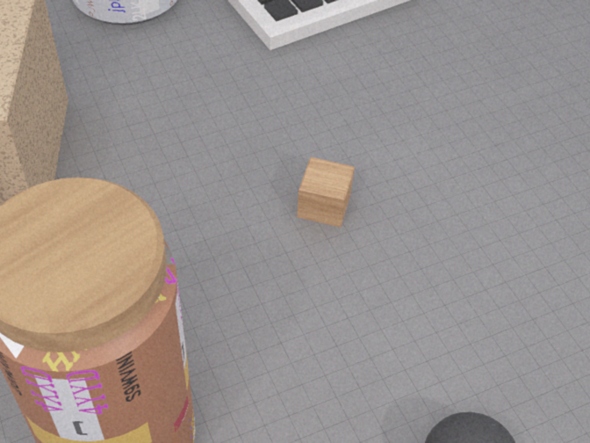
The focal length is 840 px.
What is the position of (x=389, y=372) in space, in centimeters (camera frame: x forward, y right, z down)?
(39.5, 4.4, 7.0)

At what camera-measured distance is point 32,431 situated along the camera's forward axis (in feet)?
1.020

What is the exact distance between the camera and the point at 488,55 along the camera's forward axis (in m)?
0.538

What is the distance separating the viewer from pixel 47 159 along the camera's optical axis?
1.457 feet

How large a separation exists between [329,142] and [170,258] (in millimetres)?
222

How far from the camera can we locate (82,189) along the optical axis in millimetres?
273

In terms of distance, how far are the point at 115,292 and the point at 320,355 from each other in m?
0.169

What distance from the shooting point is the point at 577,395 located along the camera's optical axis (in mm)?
391

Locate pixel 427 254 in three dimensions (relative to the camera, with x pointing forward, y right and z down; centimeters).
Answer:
(43.8, 6.8, 1.7)

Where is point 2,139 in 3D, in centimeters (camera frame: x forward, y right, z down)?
(37.6, -13.2, -3.7)

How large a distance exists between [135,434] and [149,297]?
2.75 inches

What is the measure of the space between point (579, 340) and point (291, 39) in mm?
254

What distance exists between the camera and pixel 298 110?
0.501 m

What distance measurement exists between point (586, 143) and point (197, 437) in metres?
0.282

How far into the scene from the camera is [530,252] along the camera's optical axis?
1.450 ft

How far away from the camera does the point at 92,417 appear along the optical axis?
280mm

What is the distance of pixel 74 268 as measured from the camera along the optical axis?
0.830 feet
